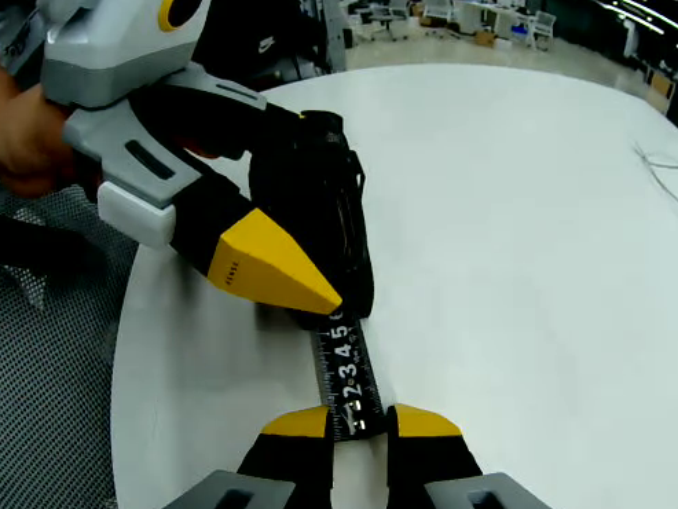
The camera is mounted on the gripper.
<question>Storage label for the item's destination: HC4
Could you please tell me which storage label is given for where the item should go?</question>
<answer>HC4</answer>
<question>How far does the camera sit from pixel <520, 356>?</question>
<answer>12.4 centimeters.</answer>
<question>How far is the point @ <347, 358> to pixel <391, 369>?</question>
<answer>2.9 centimeters.</answer>
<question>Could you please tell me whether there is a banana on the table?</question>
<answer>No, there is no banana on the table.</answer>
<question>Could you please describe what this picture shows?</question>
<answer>Yellow-tipped gripper jaws hold the end of a black tape measure with white numbers over a white table, while another yellow-tipped gripper device reaches in from the left and an office area is visible behind.</answer>
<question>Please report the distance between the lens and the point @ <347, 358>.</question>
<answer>11.8 centimeters.</answer>
